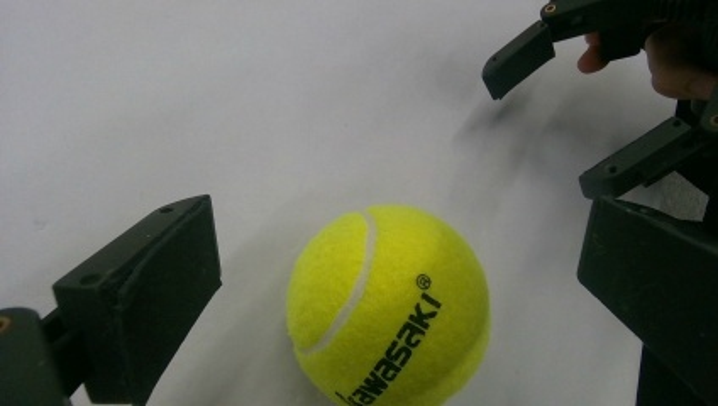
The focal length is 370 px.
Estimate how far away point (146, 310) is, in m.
0.066
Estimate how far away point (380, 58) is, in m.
0.236
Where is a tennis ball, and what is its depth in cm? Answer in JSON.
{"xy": [386, 295], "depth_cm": 9.5}
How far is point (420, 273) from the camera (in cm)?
9.8
